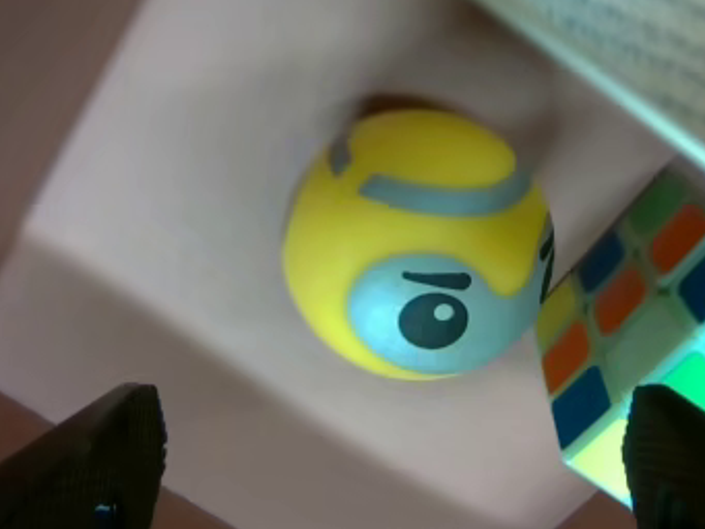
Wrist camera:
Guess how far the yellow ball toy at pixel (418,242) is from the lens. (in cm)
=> around 12.4cm
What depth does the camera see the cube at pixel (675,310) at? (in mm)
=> around 133mm
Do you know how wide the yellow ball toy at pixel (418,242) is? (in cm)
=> around 5.4cm
